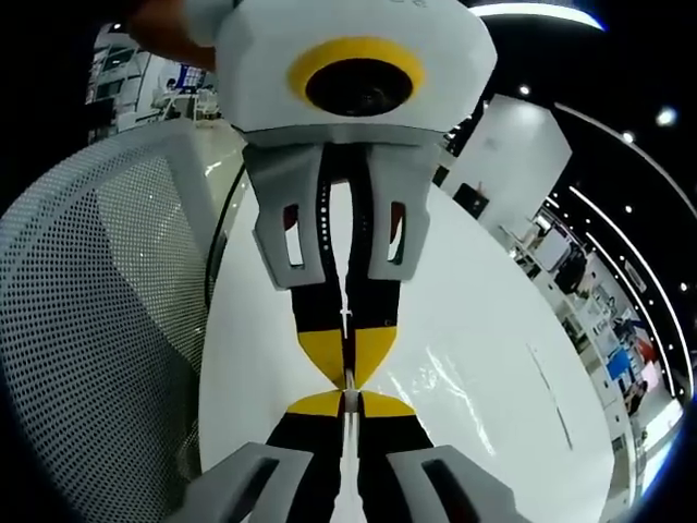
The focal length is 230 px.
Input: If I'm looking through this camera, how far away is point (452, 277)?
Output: 0.453m.
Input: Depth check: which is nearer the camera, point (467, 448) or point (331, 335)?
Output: Point (331, 335).
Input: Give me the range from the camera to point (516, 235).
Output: 2.037m.
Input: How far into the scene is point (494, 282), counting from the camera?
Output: 0.569m.
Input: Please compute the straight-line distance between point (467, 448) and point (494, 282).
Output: 0.518m.
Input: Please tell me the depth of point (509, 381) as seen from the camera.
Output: 0.283m.
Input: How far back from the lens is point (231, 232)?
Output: 0.274m.
